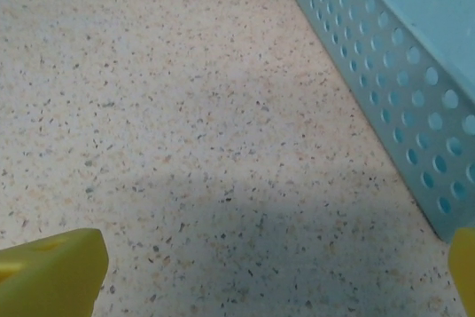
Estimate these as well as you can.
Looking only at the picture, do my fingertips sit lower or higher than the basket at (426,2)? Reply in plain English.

In the picture, the fingertips appear lower than the basket at (426,2).

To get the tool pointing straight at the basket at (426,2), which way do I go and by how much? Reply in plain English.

Shift it 14.5 centimeters right and 2.5 centimeters up.

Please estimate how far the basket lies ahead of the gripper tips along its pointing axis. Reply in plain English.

That'd be 27.5 centimeters.

